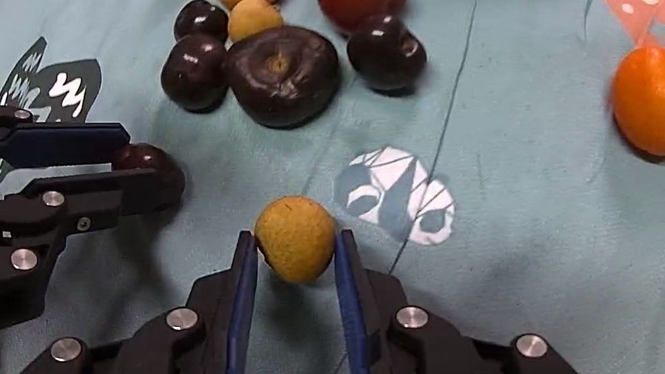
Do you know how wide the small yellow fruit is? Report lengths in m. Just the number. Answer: 0.027
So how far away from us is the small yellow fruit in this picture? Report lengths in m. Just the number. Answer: 0.115
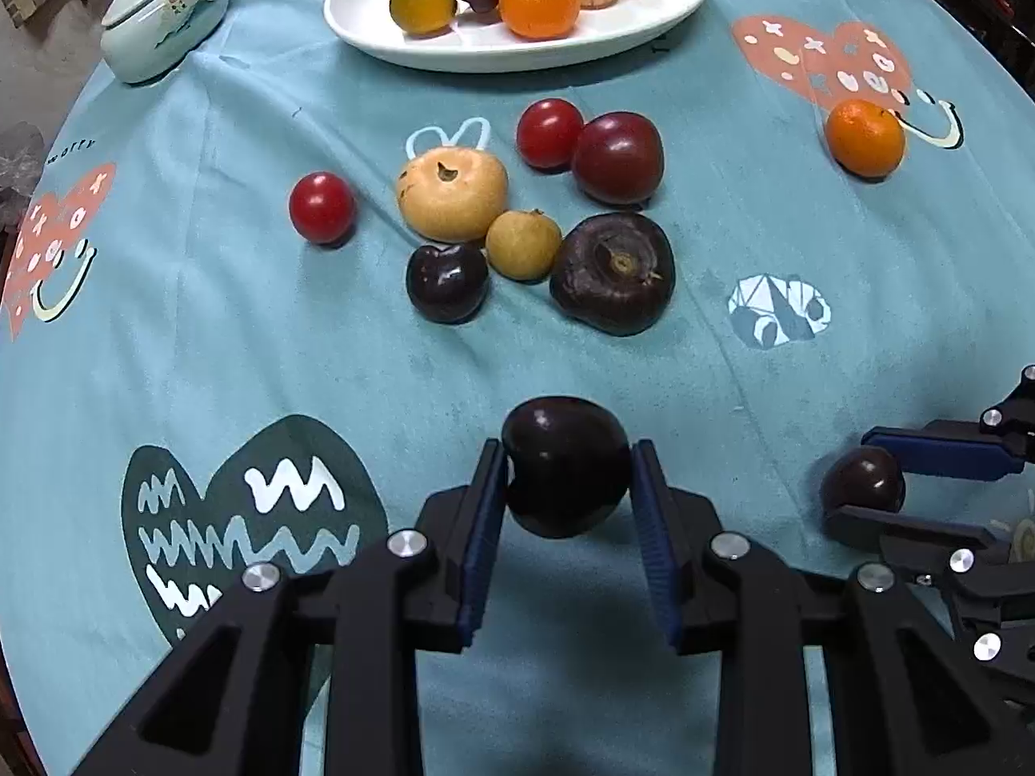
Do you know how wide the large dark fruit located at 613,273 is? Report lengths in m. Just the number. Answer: 0.044
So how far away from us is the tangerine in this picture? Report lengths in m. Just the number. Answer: 0.198
